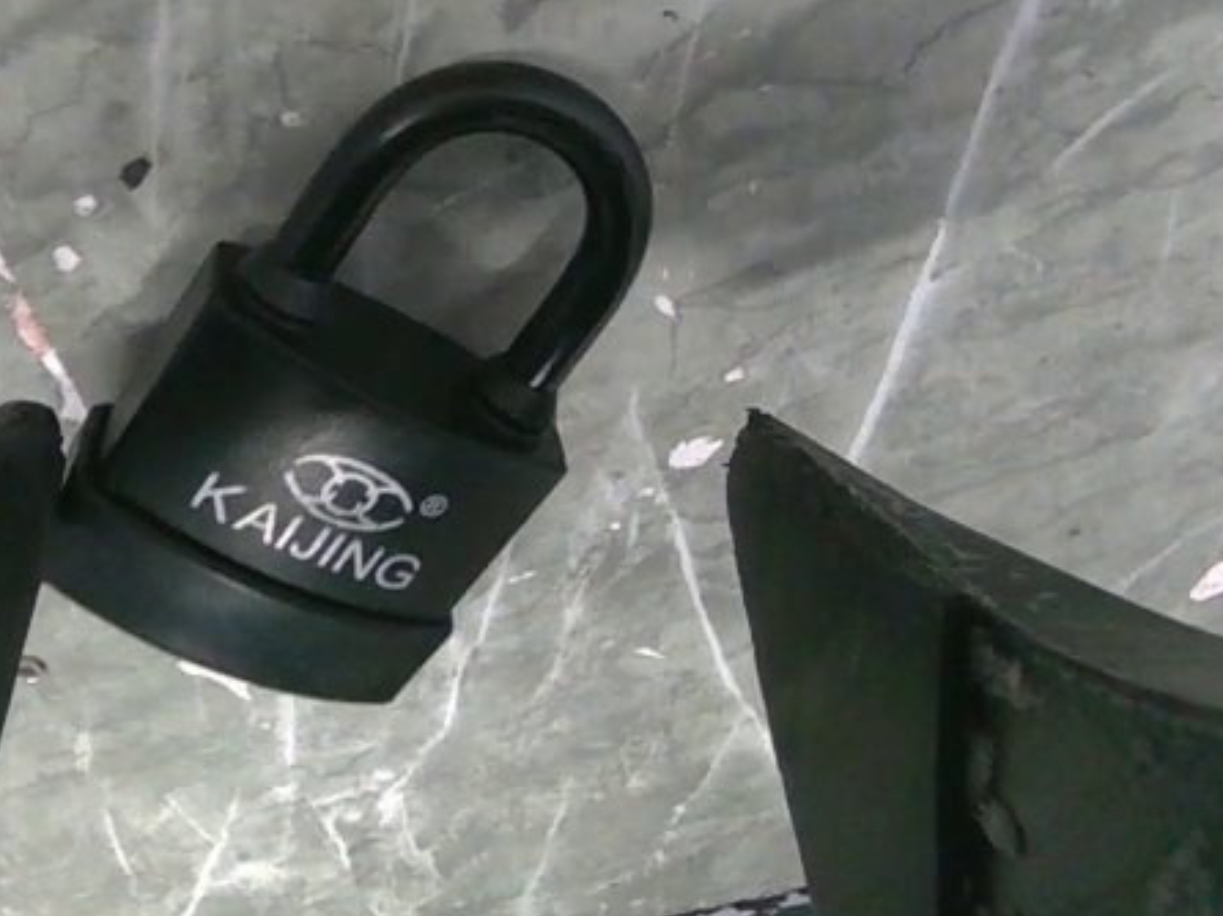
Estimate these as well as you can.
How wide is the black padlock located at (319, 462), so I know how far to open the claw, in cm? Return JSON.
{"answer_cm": 5.3}

